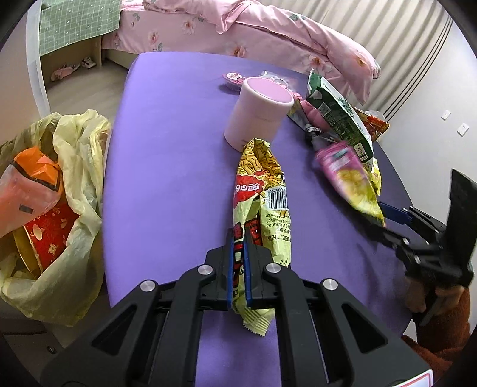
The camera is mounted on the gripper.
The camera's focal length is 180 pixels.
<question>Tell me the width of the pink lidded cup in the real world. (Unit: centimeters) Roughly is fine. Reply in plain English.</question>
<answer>Approximately 5 cm.</answer>
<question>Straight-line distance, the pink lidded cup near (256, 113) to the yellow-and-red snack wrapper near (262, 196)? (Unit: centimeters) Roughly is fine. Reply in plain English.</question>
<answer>Estimated: 7 cm.</answer>
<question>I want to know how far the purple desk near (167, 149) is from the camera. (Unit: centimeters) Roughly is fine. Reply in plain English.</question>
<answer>16 cm from the camera.</answer>
